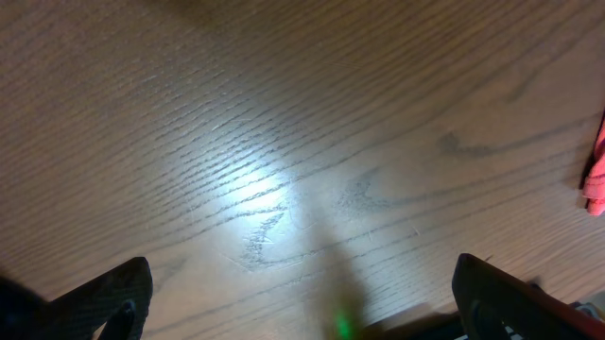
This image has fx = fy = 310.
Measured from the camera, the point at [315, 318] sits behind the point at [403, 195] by 5.1 centimetres.
